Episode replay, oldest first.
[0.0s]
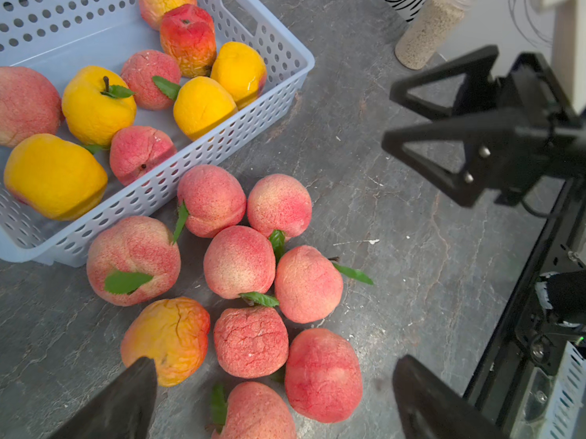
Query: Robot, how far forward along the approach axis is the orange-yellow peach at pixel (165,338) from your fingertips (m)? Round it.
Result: 0.08
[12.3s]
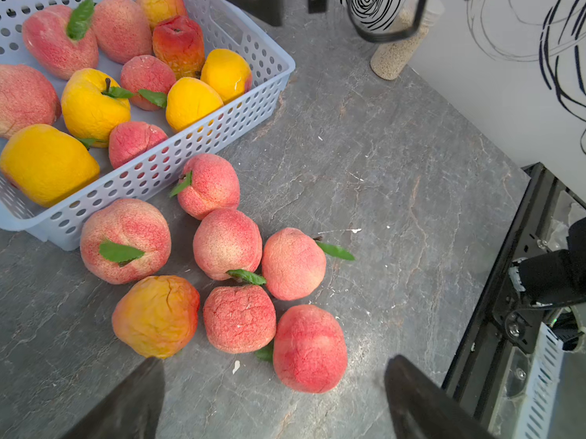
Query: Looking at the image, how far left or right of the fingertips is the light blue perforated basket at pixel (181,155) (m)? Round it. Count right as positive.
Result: -0.10
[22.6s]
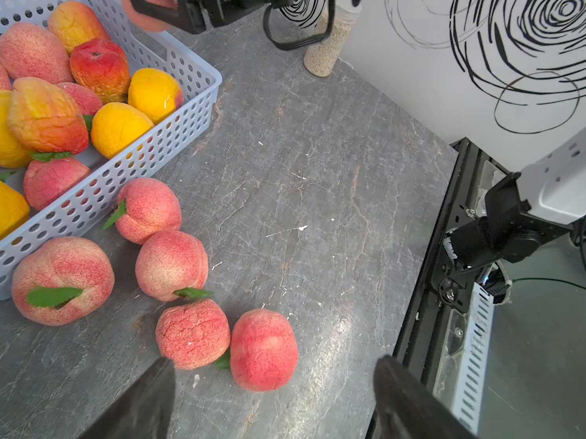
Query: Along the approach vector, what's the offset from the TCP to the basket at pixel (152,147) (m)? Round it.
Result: 0.25
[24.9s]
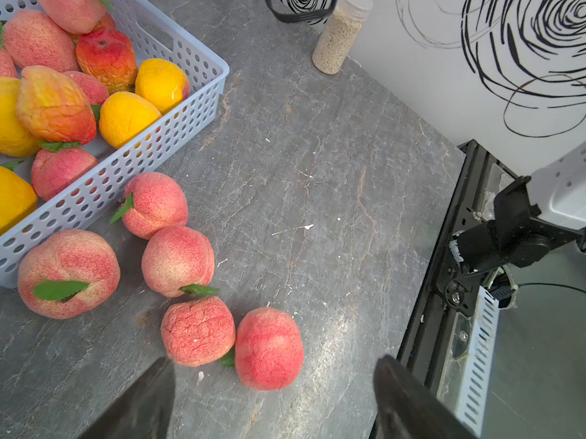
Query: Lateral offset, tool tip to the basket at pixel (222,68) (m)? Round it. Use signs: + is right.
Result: -0.07
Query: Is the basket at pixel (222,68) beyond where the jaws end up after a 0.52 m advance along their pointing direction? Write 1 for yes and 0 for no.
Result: 0
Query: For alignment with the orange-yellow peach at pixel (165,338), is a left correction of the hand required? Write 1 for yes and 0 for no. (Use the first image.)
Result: 1
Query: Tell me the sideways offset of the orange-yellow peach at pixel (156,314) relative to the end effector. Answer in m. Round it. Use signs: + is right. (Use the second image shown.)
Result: -0.09
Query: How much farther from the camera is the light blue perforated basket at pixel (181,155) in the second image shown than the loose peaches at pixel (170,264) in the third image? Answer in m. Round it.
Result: 0.04
